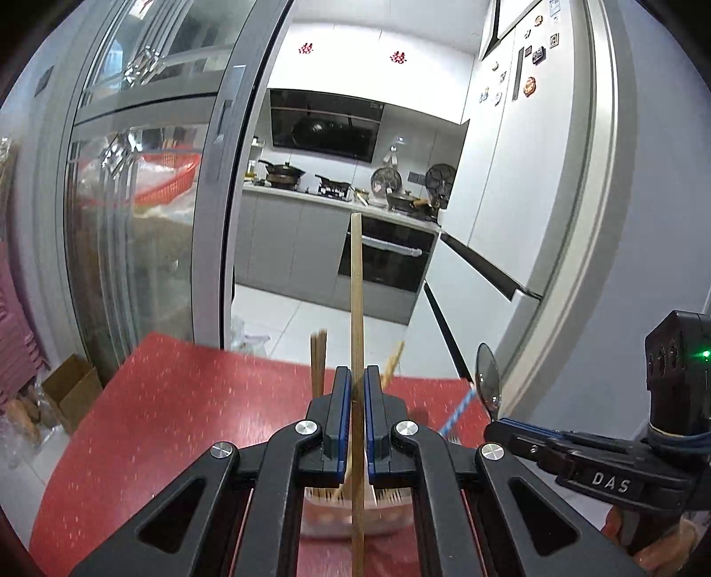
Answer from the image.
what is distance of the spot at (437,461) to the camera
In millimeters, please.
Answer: Approx. 64 millimeters
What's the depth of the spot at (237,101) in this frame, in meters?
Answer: Approx. 0.336 meters
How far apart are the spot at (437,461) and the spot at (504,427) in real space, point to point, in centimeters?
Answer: Approx. 11.3 centimeters
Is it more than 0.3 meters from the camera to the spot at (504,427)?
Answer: No
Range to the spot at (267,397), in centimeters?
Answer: Approx. 44.5 centimeters
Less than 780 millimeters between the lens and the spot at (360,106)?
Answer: No
